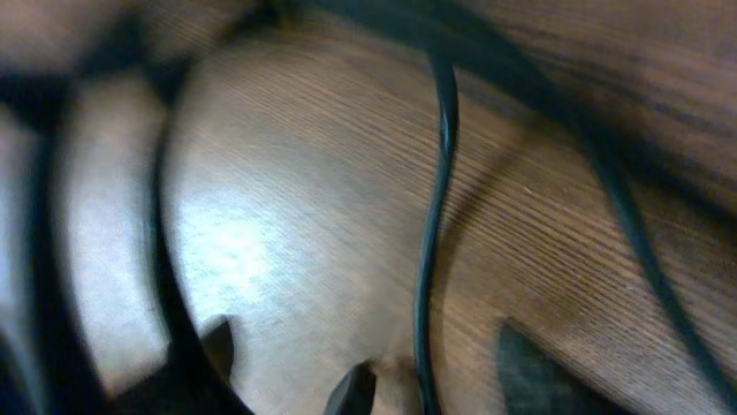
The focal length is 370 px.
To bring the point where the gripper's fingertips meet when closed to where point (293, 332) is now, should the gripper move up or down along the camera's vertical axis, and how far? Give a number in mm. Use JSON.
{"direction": "down", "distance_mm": 22}

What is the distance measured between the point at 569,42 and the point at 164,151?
8.29 inches

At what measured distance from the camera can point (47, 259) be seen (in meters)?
0.282

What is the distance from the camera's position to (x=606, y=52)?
0.115 meters

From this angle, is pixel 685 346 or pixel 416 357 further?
pixel 416 357

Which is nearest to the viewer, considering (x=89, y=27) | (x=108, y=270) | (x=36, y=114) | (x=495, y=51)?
(x=495, y=51)

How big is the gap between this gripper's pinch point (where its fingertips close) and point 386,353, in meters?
0.057

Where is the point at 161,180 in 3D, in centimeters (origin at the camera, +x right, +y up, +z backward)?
(-12.0, 1.5, -21.9)

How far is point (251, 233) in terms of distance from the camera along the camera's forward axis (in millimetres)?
183

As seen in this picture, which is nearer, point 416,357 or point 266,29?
point 416,357

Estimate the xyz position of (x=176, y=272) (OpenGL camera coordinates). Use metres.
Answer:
(-0.106, -0.037, -0.209)

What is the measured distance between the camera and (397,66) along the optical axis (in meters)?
0.149

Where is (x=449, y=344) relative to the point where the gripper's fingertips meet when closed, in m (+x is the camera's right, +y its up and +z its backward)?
(0.030, -0.015, -0.039)

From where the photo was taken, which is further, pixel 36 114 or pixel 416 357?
pixel 36 114

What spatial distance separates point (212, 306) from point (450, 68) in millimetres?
161

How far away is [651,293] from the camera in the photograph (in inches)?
4.22

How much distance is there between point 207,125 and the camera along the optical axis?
0.661 ft

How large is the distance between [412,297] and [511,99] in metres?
0.079

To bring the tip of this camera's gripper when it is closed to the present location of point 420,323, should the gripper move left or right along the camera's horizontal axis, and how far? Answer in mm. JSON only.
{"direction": "right", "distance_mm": 21}

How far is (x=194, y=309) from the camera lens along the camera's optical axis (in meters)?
0.200

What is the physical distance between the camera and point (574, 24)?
120mm

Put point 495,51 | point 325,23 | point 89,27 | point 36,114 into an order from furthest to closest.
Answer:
point 36,114, point 89,27, point 325,23, point 495,51

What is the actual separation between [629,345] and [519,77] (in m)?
0.090

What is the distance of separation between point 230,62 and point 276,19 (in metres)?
0.035

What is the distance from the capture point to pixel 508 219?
12.7 centimetres

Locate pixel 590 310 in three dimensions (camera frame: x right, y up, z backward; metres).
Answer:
(0.069, -0.032, -0.114)

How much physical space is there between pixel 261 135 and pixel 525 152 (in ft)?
0.394
